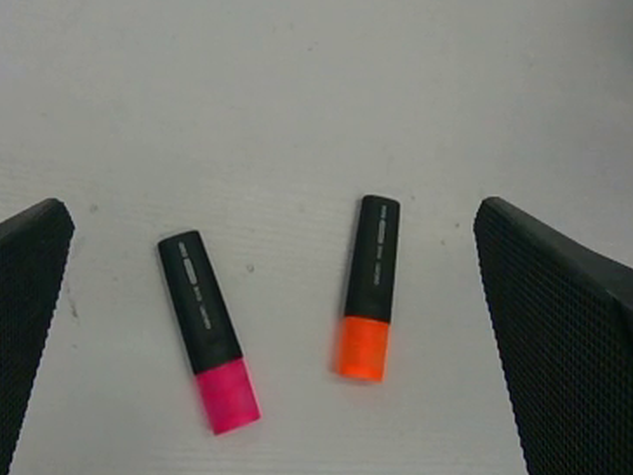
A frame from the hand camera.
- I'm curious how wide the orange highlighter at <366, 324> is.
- 2.5 centimeters.
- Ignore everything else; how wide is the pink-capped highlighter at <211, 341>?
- 2.5 centimeters.
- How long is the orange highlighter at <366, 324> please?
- 10.3 centimeters.
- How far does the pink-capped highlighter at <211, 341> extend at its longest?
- 10.3 centimeters.
